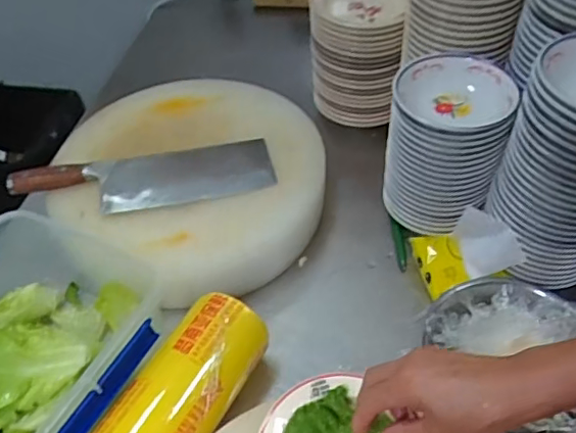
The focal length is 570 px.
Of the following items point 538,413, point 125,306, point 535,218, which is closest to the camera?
point 538,413

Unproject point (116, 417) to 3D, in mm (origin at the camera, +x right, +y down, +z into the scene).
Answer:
(-163, 191, 546)

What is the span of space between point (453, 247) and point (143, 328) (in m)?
0.376

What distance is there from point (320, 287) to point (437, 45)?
346 mm

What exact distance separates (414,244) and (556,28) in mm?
298

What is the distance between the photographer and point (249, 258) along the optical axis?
735 millimetres

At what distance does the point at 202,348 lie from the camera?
0.591 meters

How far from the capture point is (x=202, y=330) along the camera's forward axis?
606 millimetres

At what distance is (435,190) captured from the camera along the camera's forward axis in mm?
707

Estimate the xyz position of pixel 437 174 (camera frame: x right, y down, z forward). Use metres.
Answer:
(0.179, -0.051, 0.686)

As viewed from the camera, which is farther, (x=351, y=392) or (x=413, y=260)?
(x=413, y=260)

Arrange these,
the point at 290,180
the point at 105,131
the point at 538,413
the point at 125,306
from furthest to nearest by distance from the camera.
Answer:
1. the point at 105,131
2. the point at 290,180
3. the point at 125,306
4. the point at 538,413

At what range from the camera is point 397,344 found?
69.7 centimetres

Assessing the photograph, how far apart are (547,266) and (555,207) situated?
75 mm

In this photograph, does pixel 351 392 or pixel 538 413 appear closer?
pixel 538 413

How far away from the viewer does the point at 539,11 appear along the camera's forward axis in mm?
628

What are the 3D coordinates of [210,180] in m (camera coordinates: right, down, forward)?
(-0.107, -0.051, 0.799)

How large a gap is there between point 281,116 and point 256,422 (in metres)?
0.460

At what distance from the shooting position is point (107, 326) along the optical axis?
702 millimetres

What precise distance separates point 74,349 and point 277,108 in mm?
448

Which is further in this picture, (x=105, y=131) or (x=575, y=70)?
(x=105, y=131)

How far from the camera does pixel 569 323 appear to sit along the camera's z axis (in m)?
0.588

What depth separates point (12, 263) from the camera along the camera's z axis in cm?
71.9
